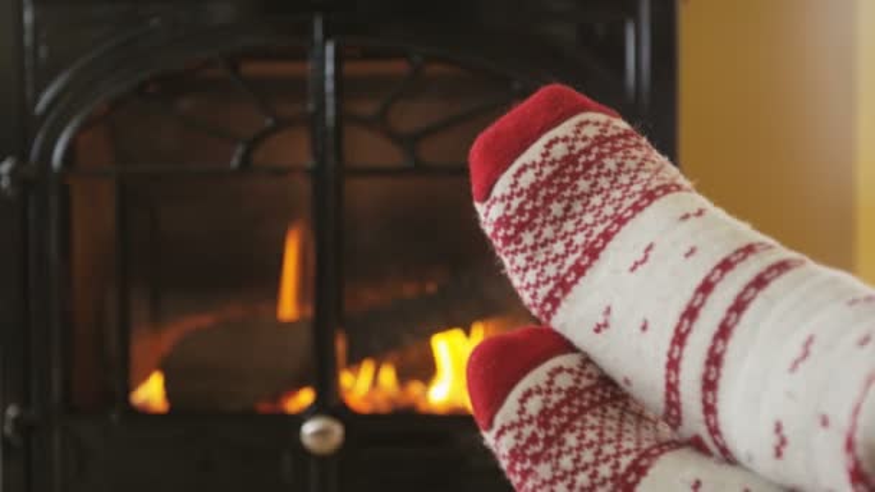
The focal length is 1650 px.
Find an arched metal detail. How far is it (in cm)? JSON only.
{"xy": [229, 53], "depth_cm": 134.2}
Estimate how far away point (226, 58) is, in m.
1.346
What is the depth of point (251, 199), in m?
1.384
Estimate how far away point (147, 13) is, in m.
1.348
